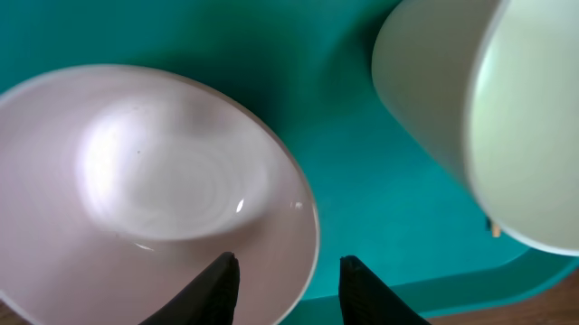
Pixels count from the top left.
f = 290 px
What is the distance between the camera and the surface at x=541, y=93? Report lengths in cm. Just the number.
10.7
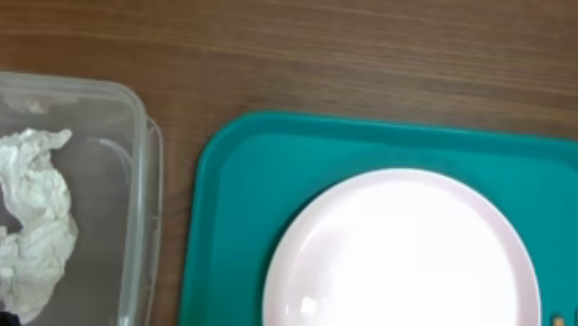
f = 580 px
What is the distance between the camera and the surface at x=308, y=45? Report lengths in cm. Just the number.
42.7
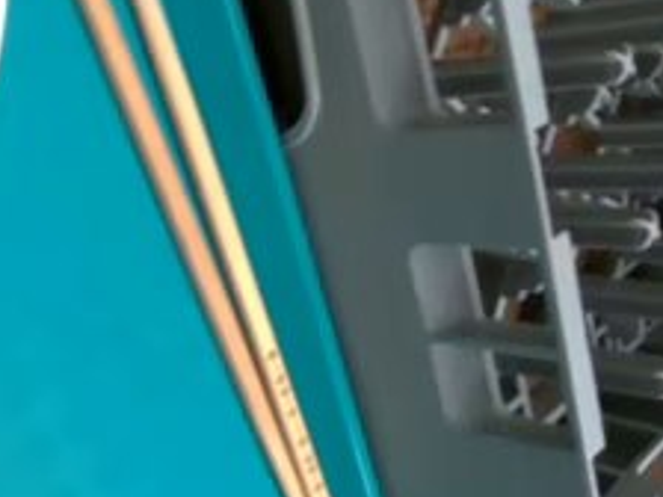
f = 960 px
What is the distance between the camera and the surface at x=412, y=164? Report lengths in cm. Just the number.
26.7
